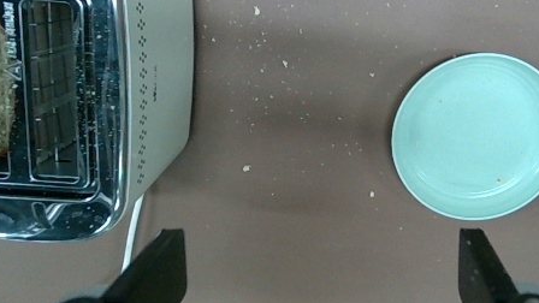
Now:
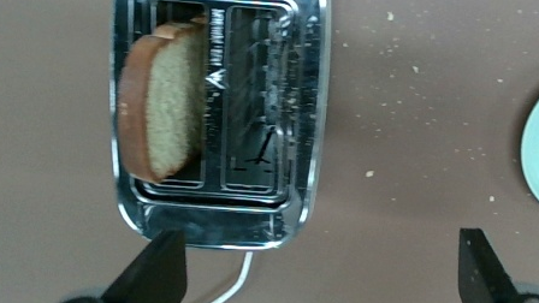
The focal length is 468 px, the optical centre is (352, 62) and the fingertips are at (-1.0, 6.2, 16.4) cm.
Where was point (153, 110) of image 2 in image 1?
out of view
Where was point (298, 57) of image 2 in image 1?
[93, 49]
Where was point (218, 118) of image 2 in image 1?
[19, 109]
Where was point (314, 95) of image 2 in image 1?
[113, 87]
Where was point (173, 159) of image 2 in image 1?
out of view
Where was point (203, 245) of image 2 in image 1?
[17, 236]
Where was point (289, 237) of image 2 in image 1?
[104, 228]
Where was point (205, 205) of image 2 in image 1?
[13, 195]
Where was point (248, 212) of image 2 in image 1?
[58, 202]
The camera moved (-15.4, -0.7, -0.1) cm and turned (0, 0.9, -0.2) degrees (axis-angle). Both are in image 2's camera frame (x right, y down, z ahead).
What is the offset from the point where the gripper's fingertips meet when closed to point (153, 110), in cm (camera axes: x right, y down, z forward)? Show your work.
In image 1: out of view, so can't triangulate
Depth by eye ≈ 29.8 cm
Right of the camera = (x - centre x) · depth / focal length = (153 - 352) · 29.8 / 468 = -12.7 cm
Down from the camera = (y - centre y) · depth / focal length = (110 - 62) · 29.8 / 468 = 3.1 cm
Offset = (right, down, depth) - fingertips = (-12.7, 3.1, 29.8) - (-1.0, 6.2, 16.4) = (-11.7, -3.1, 13.4) cm
Is that point where the fingertips would close? no
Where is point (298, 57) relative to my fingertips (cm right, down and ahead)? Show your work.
In image 1: (93, 49)
Lens distortion: small
Without the rotation = (93, 49) rotated by (0, -0.9, 0.2) degrees = (83, 48)
Disparity in x = 83 - 298 = -215 px
Pixels from centre = 83 - 352 = -269 px
Depth = (focal length · move right - pixels from centre · move ahead) / disparity = (468 · (-15.4) - (-269) · (-0.1)) / (-215) = (-7207.2 - 26.9) / (-215) = -7234.1 / (-215) = 33.6 cm
Right of the camera = (x - centre x) · depth / focal length = (298 - 352) · 33.6 / 468 = -3.9 cm
Down from the camera = (y - centre y) · depth / focal length = (57 - 62) · 33.6 / 468 = -0.4 cm
Offset = (right, down, depth) - fingertips = (-3.9, -0.4, 33.6) - (-1.0, 6.2, 16.4) = (-2.9, -6.6, 17.2) cm
Is that point where the fingertips would close? no
